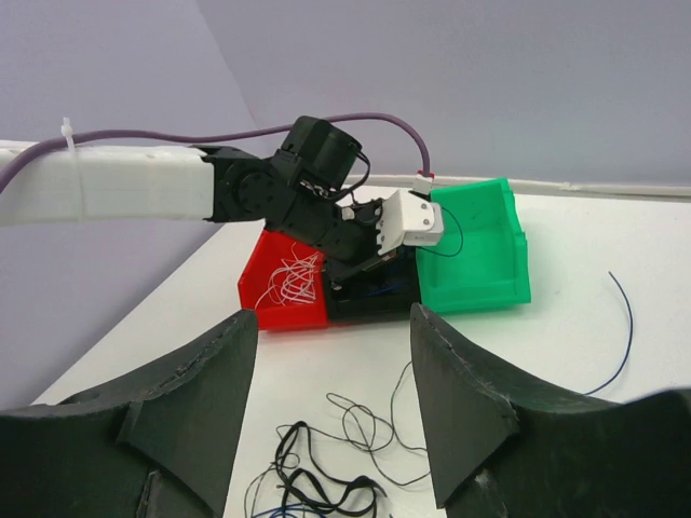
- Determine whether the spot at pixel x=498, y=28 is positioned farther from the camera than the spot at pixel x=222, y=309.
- no
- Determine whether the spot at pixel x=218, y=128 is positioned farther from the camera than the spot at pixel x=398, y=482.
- yes
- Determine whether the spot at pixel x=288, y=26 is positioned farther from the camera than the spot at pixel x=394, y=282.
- yes
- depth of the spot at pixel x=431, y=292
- roughly 496 mm
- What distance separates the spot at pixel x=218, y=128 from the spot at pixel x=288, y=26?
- roughly 239 mm
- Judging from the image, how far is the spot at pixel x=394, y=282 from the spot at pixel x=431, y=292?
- roughly 44 mm
